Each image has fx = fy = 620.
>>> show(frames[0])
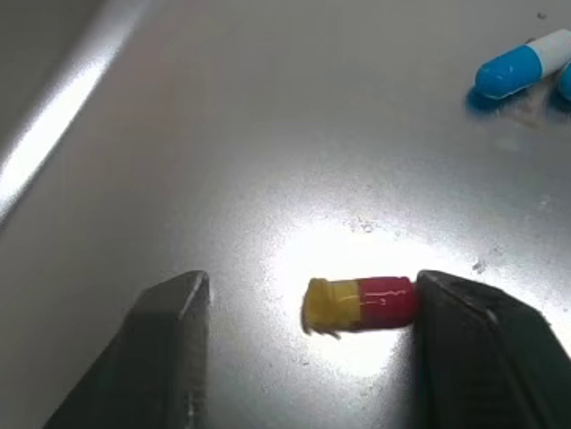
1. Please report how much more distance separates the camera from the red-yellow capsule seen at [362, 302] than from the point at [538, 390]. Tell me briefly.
The red-yellow capsule seen at [362, 302] is 1.5 in farther back.
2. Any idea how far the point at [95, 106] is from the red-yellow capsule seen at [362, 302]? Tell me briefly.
Around 2.5 in, point to point.
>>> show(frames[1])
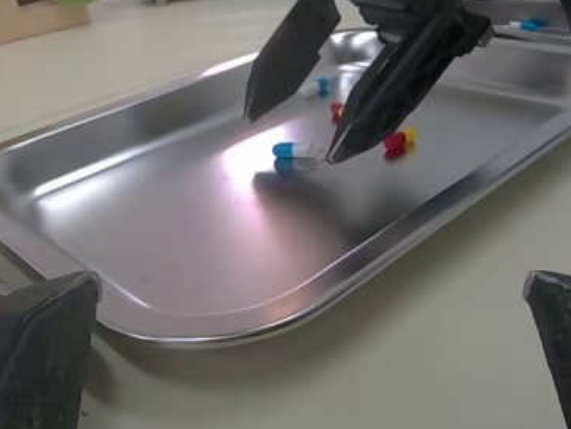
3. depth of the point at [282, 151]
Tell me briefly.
About 11.9 in.
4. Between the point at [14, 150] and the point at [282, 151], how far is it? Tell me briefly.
approx 5.1 in
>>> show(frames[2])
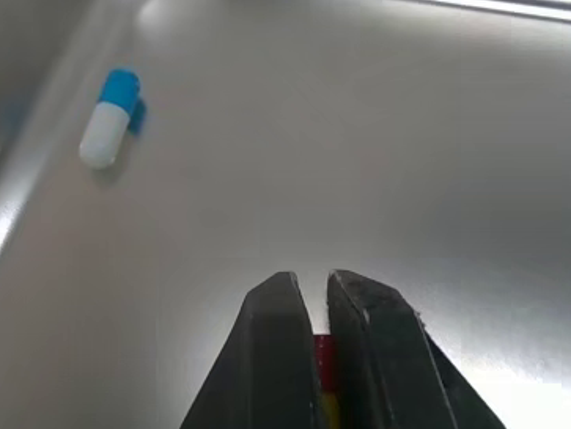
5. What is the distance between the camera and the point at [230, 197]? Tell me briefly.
About 4.7 in from the camera.
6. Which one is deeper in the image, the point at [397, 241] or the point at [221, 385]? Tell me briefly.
The point at [397, 241] is the more distant one.
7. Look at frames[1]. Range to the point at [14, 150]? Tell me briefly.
11.5 in from the camera.
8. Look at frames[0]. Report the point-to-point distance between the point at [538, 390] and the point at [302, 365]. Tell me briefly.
Roughly 1.7 in in a straight line.
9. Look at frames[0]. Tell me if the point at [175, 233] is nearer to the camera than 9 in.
yes
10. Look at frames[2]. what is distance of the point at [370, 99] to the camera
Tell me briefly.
It's 5.2 in away.
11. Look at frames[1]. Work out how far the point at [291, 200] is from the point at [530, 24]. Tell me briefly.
Estimated: 11.1 in.
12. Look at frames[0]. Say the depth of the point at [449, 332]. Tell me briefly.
Roughly 3.3 in.
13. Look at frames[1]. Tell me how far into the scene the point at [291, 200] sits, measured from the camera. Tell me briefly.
Around 10.4 in.
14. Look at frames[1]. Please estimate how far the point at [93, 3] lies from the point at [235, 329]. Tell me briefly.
About 27.6 in, straight-line.
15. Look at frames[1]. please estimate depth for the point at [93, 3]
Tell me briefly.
29.7 in, roughly.
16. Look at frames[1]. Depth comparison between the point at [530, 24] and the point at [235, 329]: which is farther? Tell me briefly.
The point at [530, 24] is further away.
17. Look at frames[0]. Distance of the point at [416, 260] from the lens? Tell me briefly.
4.3 in.
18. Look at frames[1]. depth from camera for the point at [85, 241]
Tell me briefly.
9.8 in or so.
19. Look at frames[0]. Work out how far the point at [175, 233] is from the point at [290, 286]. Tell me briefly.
Roughly 0.9 in.
